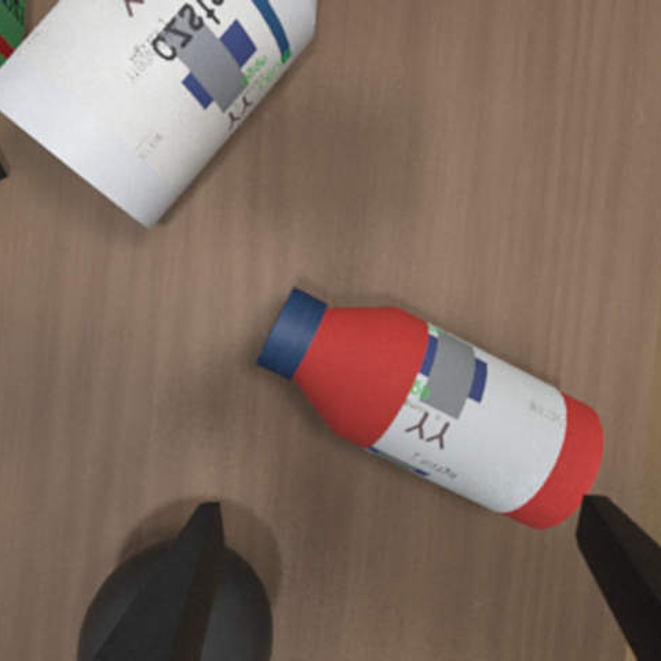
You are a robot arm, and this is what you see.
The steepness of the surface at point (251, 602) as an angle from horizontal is 69°.
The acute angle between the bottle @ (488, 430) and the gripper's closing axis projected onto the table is 28°.
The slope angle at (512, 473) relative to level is 20°.
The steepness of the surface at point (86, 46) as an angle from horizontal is 10°.
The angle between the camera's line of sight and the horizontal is 84°.
